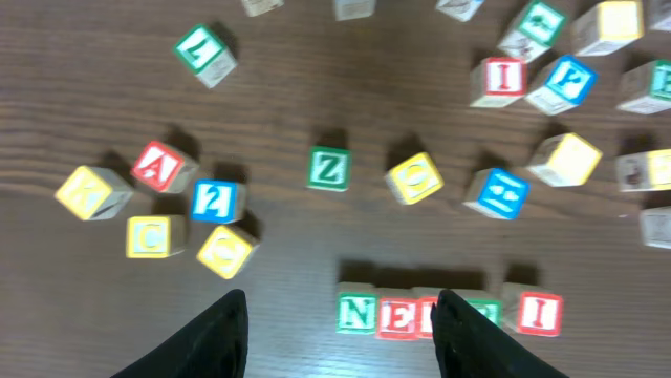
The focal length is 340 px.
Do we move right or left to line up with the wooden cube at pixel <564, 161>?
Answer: right
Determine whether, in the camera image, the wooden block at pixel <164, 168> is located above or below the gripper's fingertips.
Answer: above
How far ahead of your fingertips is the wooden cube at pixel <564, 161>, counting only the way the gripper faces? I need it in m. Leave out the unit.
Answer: 0.168
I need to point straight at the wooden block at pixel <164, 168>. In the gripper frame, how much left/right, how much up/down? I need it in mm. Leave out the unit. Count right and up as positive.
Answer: -128, -24
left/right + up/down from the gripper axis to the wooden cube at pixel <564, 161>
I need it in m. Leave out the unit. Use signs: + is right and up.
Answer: 0.171, -0.021
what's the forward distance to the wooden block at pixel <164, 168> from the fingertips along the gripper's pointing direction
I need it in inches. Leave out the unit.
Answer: 6.3
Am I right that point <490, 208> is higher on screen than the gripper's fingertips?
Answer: yes
